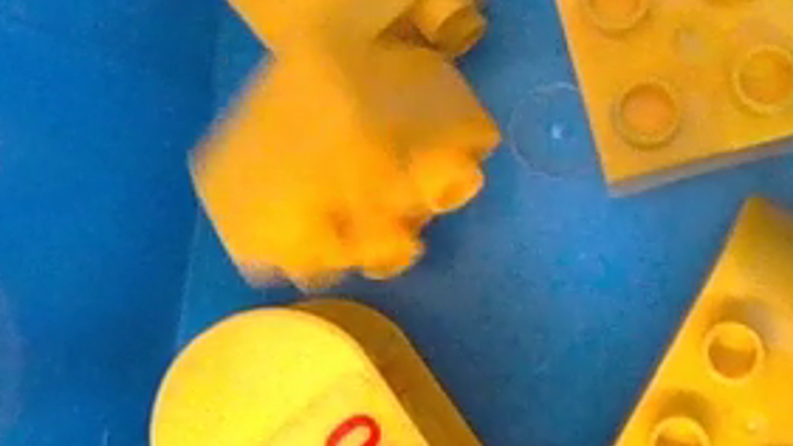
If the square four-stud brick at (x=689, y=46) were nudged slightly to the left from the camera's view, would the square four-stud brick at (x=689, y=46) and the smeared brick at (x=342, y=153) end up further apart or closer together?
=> Closer together.
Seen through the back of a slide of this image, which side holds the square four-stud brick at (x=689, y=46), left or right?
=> Left.
